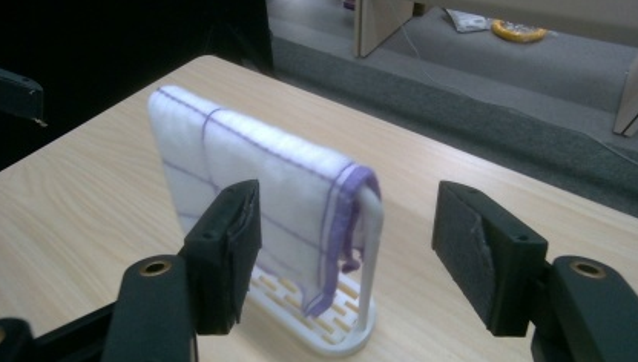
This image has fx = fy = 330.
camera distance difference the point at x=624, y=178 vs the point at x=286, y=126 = 0.684 m.
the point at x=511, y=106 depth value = 1.439 m.
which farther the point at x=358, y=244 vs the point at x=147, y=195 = The point at x=147, y=195.
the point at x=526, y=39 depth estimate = 1.745 m.
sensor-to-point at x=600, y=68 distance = 1.589 m.
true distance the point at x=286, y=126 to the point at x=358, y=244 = 0.328 m.
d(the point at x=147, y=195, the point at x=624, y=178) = 1.476 m.
